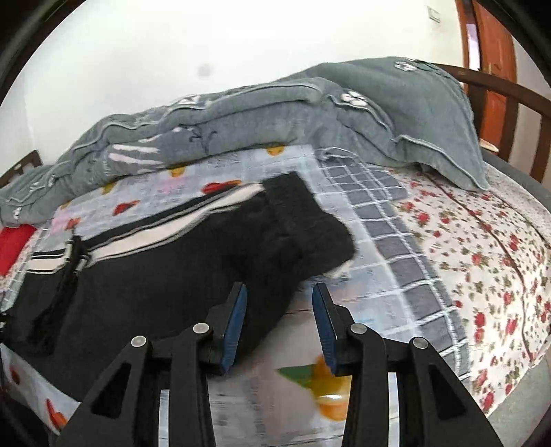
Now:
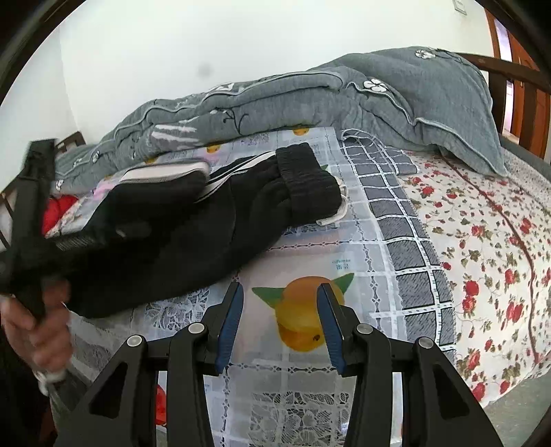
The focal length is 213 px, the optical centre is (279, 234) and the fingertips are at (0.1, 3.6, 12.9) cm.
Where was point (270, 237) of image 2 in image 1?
[281, 301]
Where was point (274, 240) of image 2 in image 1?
[285, 305]
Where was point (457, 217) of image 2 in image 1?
[457, 247]
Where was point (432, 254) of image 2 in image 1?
[445, 295]
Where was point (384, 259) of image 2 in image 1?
[404, 310]
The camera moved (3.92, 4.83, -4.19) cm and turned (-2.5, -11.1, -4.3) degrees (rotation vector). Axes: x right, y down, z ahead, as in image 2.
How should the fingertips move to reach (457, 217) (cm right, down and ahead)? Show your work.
Same point in image 1: (457, 247)
Lens distortion: too large to triangulate
Depth by eye ~ 19.9 cm
Right of the camera ~ 22.5 cm
Down from the camera ~ -2.1 cm
From the fingertips = (right, down, depth) - fingertips = (22.5, -2.1, 19.9) - (0.1, 3.6, 12.9) = (22.4, -5.7, 7.0) cm
Between the fingers? no
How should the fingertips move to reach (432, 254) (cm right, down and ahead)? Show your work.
Same point in image 1: (445, 295)
Lens distortion: too large to triangulate
Depth by eye ~ 16.9 cm
Right of the camera ~ 15.1 cm
Down from the camera ~ 2.0 cm
From the fingertips = (right, down, depth) - fingertips = (15.1, 2.0, 16.9) - (0.1, 3.6, 12.9) = (15.0, -1.6, 4.0) cm
Between the fingers? no
